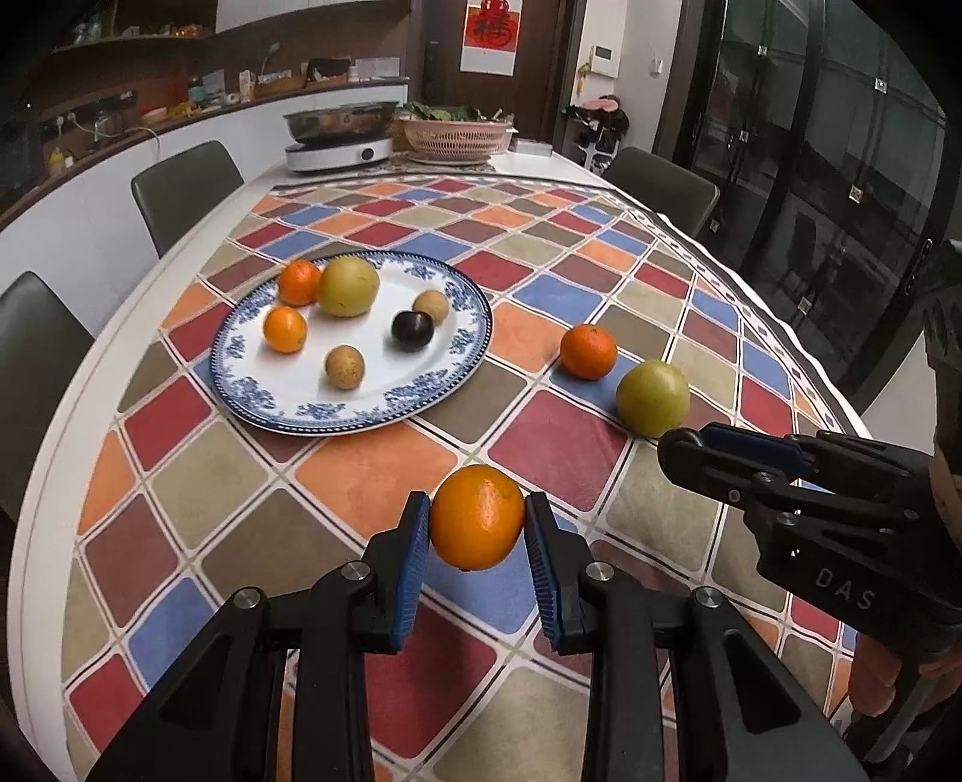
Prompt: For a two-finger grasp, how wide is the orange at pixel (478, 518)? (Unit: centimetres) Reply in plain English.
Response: The orange at pixel (478, 518): about 2.8 cm.

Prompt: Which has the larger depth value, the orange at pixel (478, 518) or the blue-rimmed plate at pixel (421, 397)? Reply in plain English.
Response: The blue-rimmed plate is farther.

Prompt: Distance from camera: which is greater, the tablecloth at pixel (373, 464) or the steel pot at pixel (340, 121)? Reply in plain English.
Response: The steel pot is further away.

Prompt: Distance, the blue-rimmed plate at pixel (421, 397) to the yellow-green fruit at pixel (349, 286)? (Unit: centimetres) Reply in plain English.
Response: They're about 10.8 cm apart.

